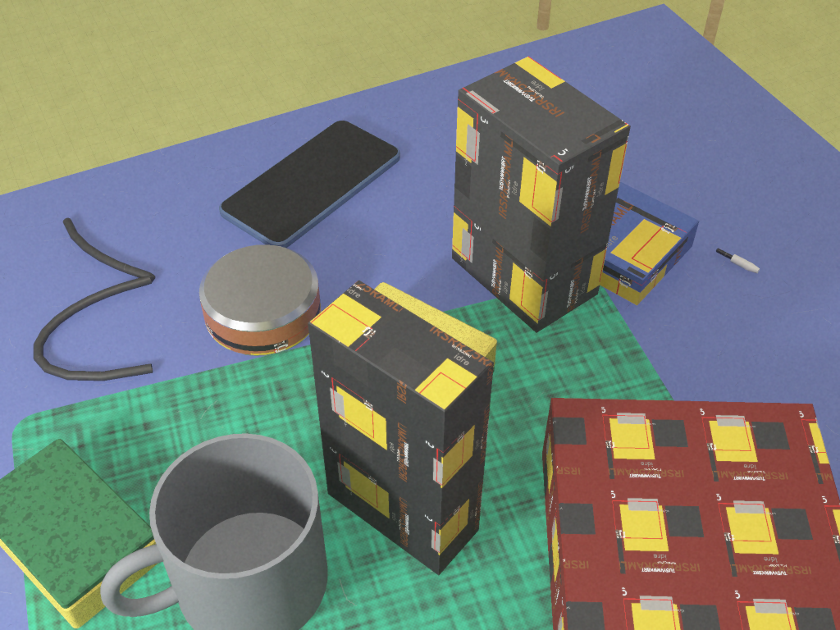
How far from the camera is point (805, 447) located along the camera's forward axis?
613 millimetres

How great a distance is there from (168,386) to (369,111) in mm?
339

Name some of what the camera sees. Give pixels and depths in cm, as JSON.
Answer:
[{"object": "box", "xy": [644, 244], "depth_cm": 77.6}, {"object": "plug", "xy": [739, 261], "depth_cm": 79.6}]

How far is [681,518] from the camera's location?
0.581 m

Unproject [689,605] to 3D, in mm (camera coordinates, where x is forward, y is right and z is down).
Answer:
(546, 142, 154)

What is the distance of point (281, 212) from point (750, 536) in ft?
1.443

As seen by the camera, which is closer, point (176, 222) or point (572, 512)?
point (572, 512)

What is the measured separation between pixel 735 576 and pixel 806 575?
0.127 ft

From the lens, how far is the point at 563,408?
632mm

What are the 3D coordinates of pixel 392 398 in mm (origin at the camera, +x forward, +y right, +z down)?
(527, -14, 42)

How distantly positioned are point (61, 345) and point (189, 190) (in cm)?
18.1

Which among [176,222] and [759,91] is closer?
[176,222]

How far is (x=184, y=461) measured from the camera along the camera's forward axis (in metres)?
0.581

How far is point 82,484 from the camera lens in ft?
2.066

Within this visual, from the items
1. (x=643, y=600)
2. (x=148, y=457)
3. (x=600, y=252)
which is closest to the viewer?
(x=643, y=600)

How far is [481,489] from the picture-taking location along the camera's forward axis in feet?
1.994

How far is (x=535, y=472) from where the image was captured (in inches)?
26.55

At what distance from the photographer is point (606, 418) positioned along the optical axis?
62.7 centimetres
